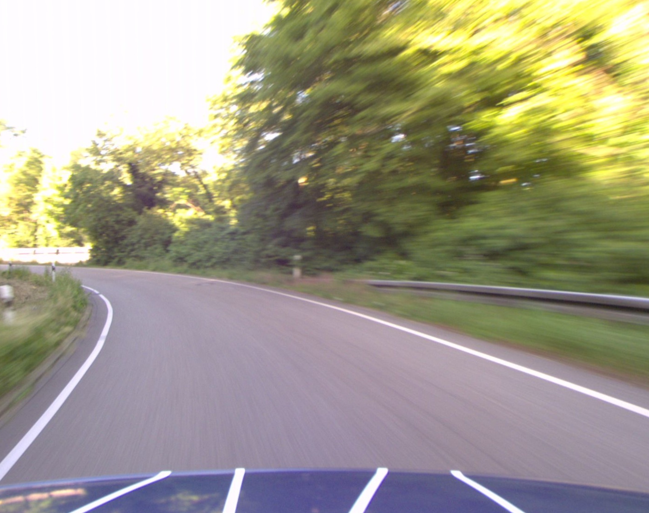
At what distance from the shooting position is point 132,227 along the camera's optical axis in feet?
108

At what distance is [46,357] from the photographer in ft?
19.8

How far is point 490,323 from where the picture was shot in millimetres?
7166

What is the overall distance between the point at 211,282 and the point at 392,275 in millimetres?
9558

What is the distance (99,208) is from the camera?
31.6m

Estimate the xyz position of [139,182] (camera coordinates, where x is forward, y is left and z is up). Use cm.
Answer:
(3670, 1748, 688)

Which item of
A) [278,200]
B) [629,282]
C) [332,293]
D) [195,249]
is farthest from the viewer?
[195,249]

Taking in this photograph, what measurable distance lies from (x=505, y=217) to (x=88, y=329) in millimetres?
9426

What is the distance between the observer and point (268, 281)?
15.7 metres

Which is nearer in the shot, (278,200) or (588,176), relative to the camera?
(588,176)

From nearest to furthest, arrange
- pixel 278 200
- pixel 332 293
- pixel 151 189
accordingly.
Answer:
1. pixel 332 293
2. pixel 278 200
3. pixel 151 189

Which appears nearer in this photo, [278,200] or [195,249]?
[278,200]

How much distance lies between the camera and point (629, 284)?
8.23 metres

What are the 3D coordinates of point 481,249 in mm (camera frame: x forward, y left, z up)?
(9296, -2980, 145)

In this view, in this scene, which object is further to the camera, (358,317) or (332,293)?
(332,293)

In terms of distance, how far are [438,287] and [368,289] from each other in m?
1.68

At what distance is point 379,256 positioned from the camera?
555 inches

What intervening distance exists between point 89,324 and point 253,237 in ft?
39.6

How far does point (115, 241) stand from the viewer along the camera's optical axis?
32560 millimetres

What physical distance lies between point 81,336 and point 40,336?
156cm

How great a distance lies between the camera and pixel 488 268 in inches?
402

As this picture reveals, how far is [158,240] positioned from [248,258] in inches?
451

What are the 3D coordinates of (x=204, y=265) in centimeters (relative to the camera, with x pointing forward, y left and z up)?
(2207, 672, -47)
